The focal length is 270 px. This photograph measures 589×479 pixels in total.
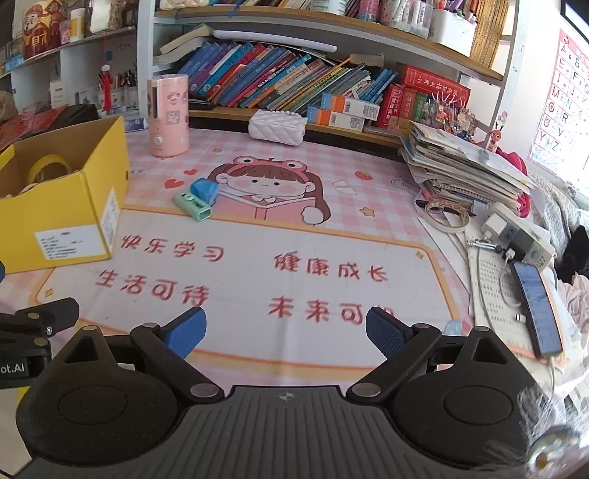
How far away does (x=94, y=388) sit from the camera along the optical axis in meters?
0.05

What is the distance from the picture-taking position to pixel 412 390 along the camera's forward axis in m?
0.05

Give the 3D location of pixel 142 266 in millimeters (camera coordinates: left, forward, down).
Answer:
(162, 286, 24)

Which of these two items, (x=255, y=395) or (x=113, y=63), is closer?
(x=255, y=395)

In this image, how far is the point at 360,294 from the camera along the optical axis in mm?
296

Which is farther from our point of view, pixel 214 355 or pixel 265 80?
pixel 265 80

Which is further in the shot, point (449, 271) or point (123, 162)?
point (123, 162)

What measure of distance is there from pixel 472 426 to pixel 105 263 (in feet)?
1.15

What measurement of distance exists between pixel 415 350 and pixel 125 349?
0.302 feet

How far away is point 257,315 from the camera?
261 millimetres

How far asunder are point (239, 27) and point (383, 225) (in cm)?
63.6

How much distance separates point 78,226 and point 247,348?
22.4 cm

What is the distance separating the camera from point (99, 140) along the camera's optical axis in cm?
36.0

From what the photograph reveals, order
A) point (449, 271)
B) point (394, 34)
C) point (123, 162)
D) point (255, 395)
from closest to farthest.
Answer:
point (255, 395) → point (449, 271) → point (123, 162) → point (394, 34)

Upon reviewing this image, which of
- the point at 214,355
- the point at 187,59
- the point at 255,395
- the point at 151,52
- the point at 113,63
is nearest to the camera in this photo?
the point at 255,395

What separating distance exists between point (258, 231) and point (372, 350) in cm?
20.4

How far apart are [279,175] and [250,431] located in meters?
0.47

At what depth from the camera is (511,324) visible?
262mm

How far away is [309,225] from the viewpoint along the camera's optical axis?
381mm

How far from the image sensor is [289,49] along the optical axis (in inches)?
22.85

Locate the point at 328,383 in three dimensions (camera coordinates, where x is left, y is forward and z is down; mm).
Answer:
(-39, 215, 120)

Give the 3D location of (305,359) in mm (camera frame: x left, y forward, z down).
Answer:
(-19, 232, 102)

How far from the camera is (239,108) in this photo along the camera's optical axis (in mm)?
687
